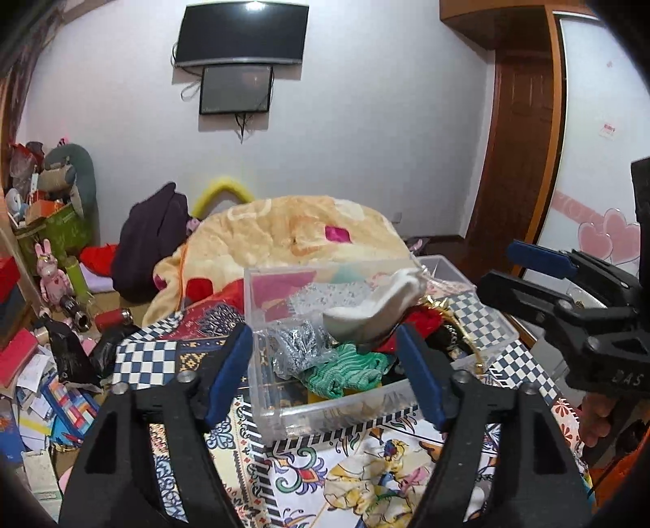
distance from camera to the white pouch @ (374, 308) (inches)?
7.5in.
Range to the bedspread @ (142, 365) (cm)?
20.4cm.
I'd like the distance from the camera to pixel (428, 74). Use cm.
134.7cm.
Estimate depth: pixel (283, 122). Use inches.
50.6in.
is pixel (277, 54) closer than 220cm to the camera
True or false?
True.
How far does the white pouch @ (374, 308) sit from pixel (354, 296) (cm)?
11.1cm.
